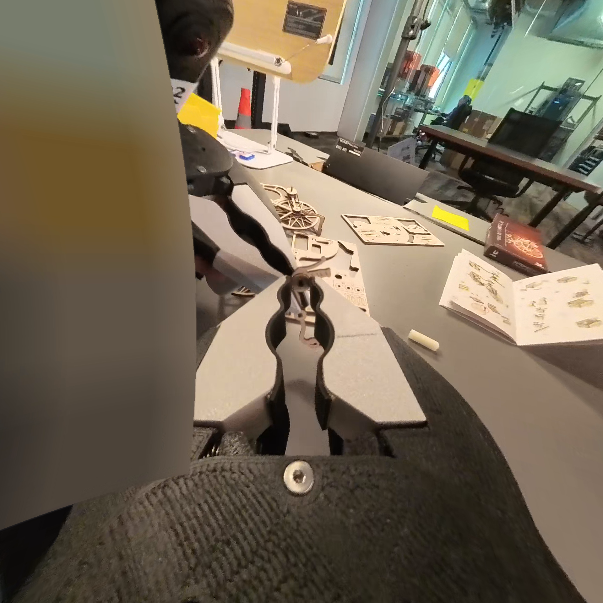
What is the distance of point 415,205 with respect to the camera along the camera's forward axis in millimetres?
573

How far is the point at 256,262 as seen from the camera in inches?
6.26

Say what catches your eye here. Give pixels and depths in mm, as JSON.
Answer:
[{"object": "dark box", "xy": [515, 244], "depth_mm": 460}, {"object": "half-built wheel model", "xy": [295, 209], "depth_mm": 358}]

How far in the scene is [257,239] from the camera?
18.5 cm

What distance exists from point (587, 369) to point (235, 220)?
1.290 ft

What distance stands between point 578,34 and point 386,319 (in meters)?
6.86

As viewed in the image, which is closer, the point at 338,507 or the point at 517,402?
the point at 338,507

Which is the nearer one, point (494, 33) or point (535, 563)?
point (535, 563)

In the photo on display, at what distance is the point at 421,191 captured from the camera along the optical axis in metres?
3.29

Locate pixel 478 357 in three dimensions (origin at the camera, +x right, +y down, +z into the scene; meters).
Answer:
(0.176, 0.056, 0.252)

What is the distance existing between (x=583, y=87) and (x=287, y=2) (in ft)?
21.07

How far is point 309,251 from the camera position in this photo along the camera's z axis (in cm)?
32.2

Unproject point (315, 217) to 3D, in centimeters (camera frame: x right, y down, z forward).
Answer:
(2.0, -12.0, 36.1)

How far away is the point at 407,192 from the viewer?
1.986 ft

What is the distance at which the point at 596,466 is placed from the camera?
0.631ft

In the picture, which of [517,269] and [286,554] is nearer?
[286,554]

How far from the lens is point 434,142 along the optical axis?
7.031 ft

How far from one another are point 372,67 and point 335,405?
568.1 centimetres
